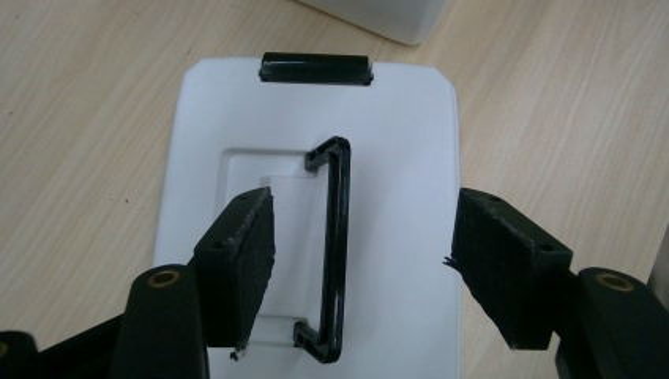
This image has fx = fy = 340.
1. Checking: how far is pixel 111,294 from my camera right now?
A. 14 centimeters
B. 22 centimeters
B. 22 centimeters
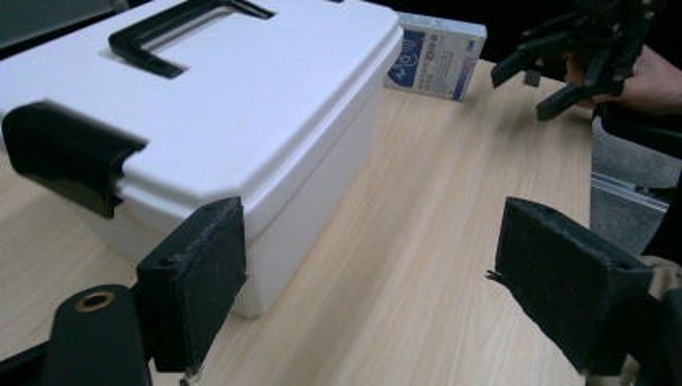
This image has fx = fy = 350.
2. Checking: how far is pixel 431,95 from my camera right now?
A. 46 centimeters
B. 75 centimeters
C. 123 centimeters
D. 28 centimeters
A. 46 centimeters
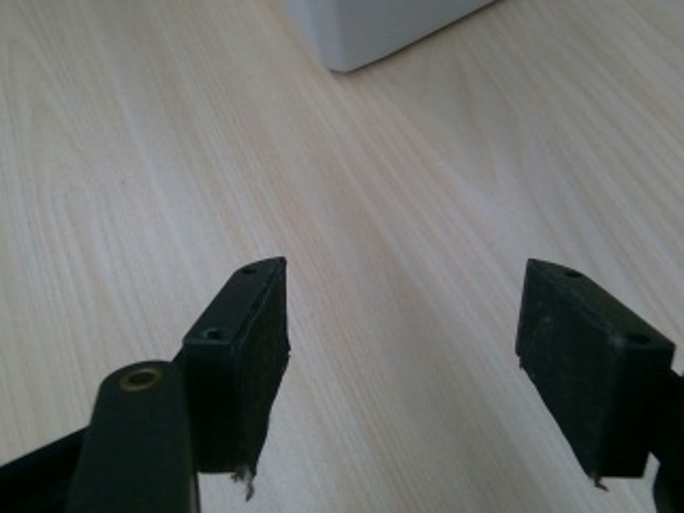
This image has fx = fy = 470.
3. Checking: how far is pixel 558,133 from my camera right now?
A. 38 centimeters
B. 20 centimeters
B. 20 centimeters
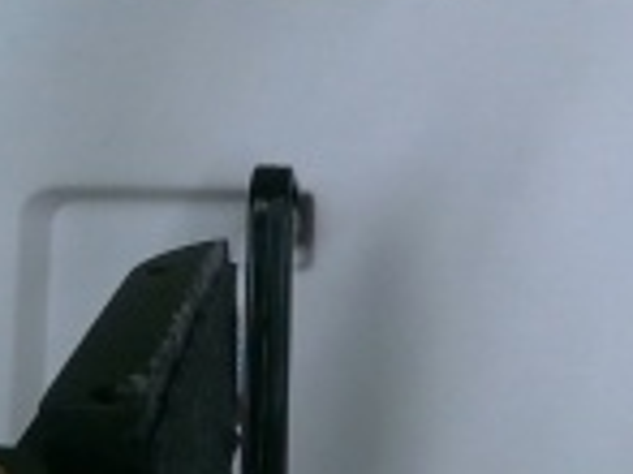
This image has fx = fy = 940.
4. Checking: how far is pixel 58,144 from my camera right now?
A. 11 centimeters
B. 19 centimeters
B. 19 centimeters
